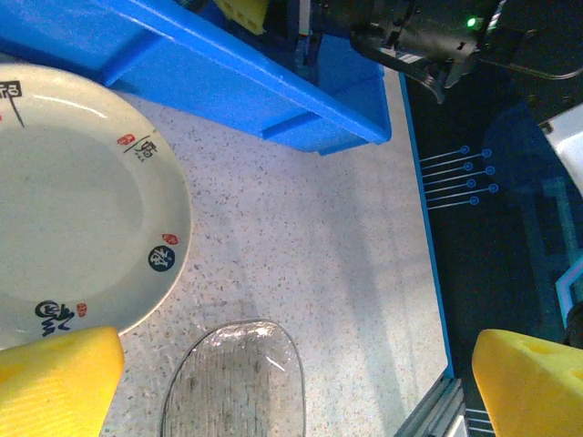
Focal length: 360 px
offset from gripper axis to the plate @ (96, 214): Left 12.1 centimeters, then down 2.2 centimeters.
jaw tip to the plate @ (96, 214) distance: 17.2 centimeters.
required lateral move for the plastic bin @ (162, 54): Left.
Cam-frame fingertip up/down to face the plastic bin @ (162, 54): Up.
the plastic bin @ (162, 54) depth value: 19.3 centimeters.
